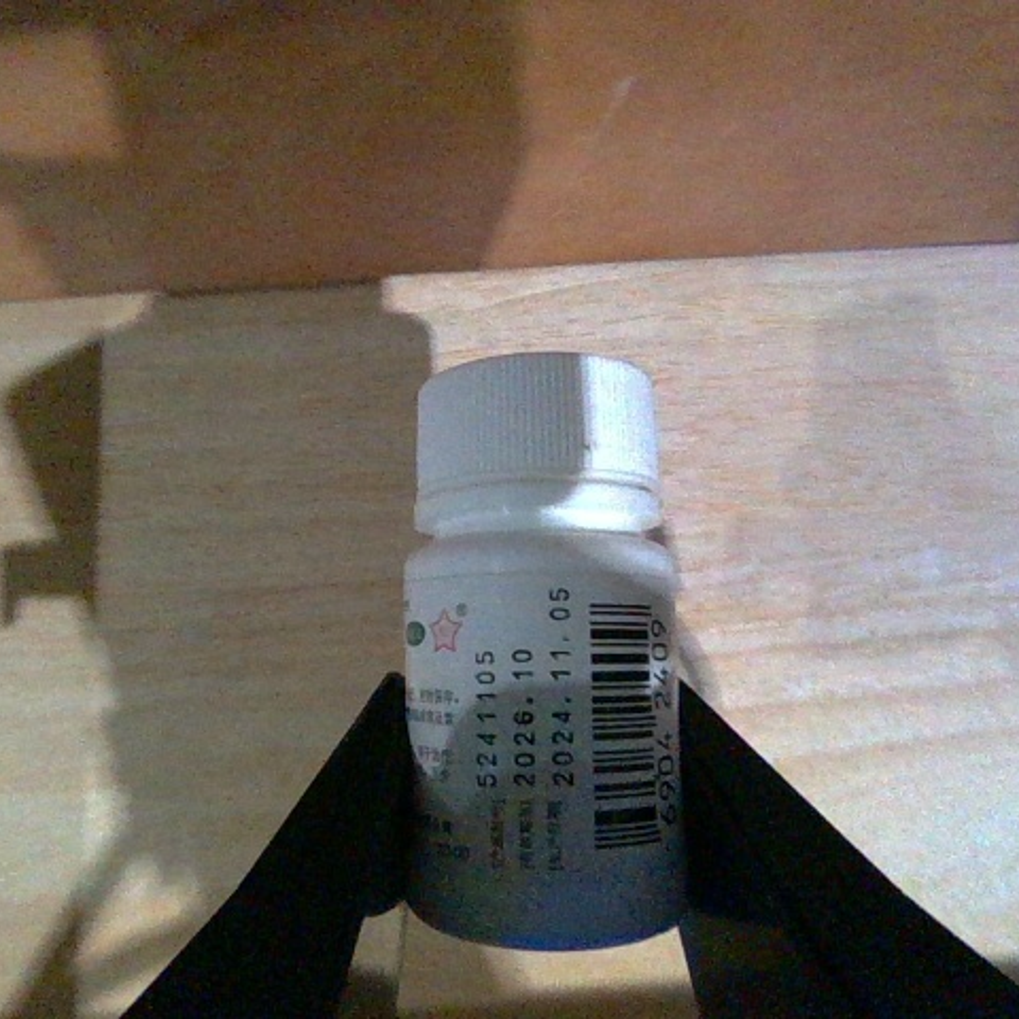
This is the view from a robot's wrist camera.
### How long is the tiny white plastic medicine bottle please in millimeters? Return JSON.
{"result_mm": 57}

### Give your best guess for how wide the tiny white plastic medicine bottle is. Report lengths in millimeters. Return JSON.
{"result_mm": 27}

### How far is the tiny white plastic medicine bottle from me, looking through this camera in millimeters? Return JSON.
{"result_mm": 82}

